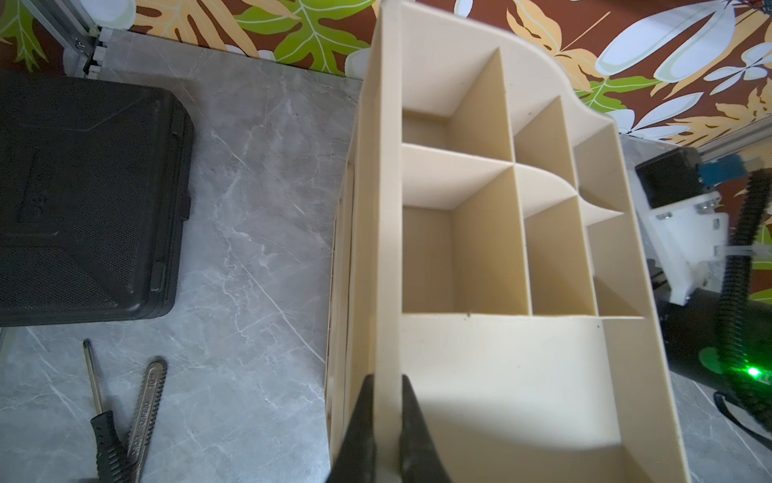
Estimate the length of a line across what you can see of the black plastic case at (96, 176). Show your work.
True size ≈ 22.8 cm
Opposite edges: (96, 81), (96, 320)
Size in pixels = 320 − 81 = 239 px
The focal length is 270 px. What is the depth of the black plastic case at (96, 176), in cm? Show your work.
Depth = focal length × true size / size in pixels = 270 × 22.8 / 239 = 25.8 cm
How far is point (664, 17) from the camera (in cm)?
36.6
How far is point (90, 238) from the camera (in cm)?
24.8
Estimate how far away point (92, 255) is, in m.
0.246
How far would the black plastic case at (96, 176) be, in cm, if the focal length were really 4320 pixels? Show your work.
Depth = focal length × true size / size in pixels = 4320 × 22.8 / 239 = 412.1 cm
